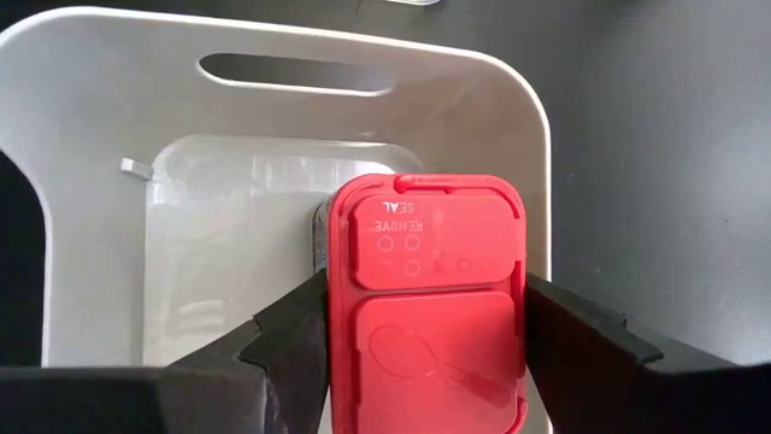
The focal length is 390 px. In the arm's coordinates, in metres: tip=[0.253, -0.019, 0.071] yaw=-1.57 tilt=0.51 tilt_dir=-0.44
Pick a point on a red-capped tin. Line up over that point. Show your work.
Red-capped tin: at (429, 300)
Going straight down, the gripper lands at: (433, 287)
Offset right in the image ≈ -0.008 m
Offset up in the image ≈ -0.002 m
Image right, in the arm's axes = (cos(yaw), sin(yaw)) = (cos(-1.57), sin(-1.57)) = (0.001, -1.000)
Image up, in the arm's axes = (-sin(yaw), cos(yaw)) = (1.000, 0.001)
Move = offset right × image right + offset up × image up = -0.008 × (0.001, -1.000) + (-0.002) × (1.000, 0.001) = (-0.002, 0.008) m
Target = tip + move = (0.253, -0.019) + (-0.002, 0.008) = (0.251, -0.011) m
Length of the move = √((-0.002)² + 0.008²) = 0.008 m
Lined up before moving (within 0.02 m)? 0.008 < 0.02, so yes
